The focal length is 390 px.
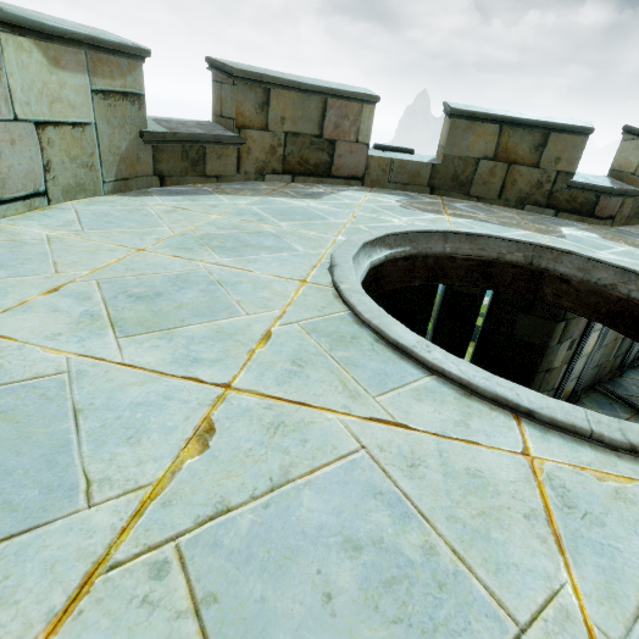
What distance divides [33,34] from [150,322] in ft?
9.30

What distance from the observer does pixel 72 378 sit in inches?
64.1

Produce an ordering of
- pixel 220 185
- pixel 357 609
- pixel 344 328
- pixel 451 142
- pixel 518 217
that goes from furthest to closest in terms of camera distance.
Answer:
pixel 451 142 > pixel 518 217 > pixel 220 185 > pixel 344 328 > pixel 357 609

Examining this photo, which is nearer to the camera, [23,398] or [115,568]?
[115,568]

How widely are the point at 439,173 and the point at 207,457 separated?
21.9 ft

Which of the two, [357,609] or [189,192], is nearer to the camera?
[357,609]

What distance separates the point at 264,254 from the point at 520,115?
568 cm

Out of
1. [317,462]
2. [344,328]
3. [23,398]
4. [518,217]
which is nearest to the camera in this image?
[317,462]

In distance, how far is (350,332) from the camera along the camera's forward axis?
7.16 feet

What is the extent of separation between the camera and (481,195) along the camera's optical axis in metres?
6.74

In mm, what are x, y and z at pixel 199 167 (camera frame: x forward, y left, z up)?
(5168, 1566, 2013)

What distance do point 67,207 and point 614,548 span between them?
436cm

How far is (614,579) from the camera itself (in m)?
1.09

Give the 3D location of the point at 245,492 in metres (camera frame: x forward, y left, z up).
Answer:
(1.25, 0.22, -0.53)

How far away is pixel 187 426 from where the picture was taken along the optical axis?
57.6 inches

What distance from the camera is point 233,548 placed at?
1093mm

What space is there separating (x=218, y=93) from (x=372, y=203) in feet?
8.53

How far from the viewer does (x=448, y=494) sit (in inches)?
51.1

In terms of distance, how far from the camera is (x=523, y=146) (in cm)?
621

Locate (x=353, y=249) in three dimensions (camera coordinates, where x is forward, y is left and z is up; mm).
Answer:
(3324, -297, 612)

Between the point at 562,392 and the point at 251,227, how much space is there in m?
8.25

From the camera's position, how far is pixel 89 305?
2.15m

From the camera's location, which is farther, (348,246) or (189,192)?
(189,192)
